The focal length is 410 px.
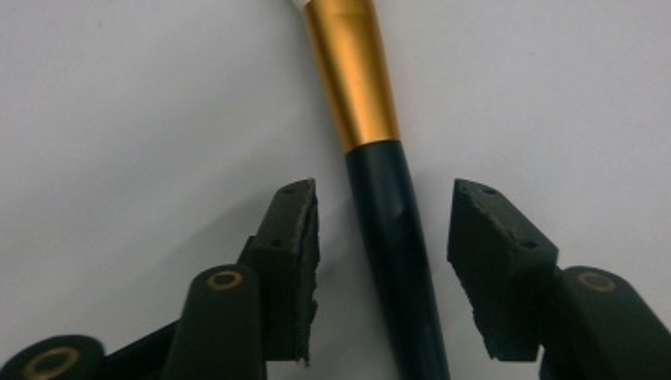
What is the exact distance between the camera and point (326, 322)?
0.385 feet

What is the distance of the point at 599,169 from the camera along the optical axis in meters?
0.124

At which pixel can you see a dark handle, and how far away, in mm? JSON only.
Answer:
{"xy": [393, 234], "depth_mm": 103}

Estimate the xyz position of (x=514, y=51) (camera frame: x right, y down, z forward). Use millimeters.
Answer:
(60, -46, 133)

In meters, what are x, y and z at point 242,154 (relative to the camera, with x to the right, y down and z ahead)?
(-0.029, -0.011, 0.128)

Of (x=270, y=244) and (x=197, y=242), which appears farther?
(x=197, y=242)

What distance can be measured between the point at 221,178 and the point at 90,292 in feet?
0.164

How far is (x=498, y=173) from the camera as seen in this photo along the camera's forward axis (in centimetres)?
12.5

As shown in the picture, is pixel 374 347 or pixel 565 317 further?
pixel 374 347

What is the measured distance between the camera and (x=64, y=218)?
0.412ft

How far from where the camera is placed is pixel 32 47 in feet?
0.452

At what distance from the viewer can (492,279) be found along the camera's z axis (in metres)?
0.076

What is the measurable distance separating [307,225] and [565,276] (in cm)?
4.9

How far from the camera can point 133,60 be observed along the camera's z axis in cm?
13.6

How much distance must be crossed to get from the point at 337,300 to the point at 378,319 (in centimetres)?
1.3

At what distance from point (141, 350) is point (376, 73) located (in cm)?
9.1

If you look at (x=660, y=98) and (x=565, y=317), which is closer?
(x=565, y=317)

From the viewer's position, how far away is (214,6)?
139 mm
